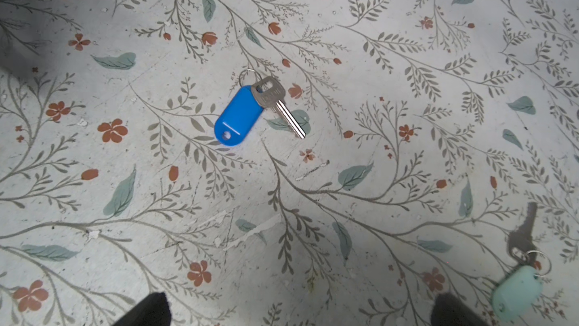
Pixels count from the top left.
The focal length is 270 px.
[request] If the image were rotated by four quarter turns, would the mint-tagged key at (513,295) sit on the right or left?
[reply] right
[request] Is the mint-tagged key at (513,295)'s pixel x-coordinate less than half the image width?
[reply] no
